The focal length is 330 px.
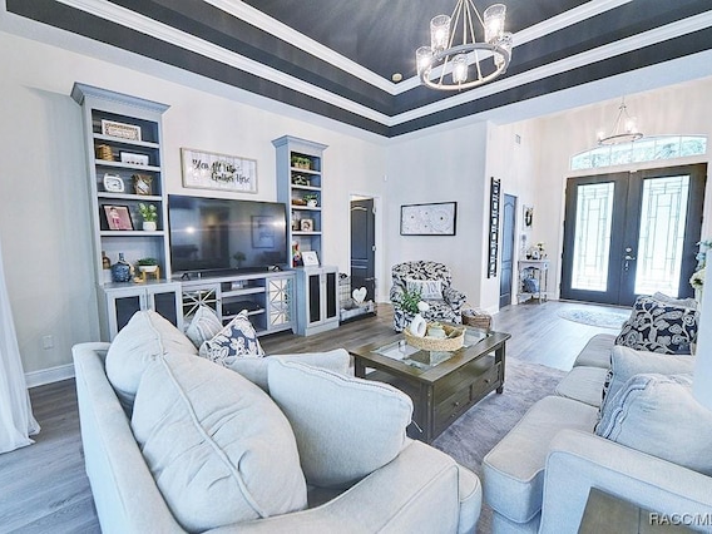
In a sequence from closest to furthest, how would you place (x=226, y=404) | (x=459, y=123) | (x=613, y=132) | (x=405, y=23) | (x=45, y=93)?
(x=226, y=404)
(x=45, y=93)
(x=405, y=23)
(x=459, y=123)
(x=613, y=132)

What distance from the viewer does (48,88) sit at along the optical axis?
107 inches

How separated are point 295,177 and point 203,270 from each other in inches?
71.9

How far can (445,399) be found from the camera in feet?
7.15

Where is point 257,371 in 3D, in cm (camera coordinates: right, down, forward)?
(-34, 36, 110)

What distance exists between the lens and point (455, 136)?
528 centimetres

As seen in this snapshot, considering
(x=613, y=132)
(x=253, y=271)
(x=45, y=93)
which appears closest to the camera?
(x=45, y=93)

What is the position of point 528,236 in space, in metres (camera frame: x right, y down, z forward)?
(3.49, -0.62, 6.91)

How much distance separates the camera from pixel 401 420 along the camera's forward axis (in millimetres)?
899

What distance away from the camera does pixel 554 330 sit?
15.4ft

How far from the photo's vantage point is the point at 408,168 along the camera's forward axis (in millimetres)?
5950

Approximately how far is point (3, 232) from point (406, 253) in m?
5.23

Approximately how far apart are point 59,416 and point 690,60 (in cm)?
616

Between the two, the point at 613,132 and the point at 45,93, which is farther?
the point at 613,132

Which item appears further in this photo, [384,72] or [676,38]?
[384,72]

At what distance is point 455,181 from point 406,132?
1157 mm

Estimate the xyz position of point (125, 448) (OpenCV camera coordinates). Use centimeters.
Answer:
(-56, 44, 78)

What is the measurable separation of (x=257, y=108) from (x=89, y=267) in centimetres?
268

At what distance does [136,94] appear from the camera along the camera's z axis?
3205 mm

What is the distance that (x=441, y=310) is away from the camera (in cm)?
406

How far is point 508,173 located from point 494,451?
17.6 feet

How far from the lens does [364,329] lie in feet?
15.2

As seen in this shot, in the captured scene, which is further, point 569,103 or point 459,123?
point 459,123
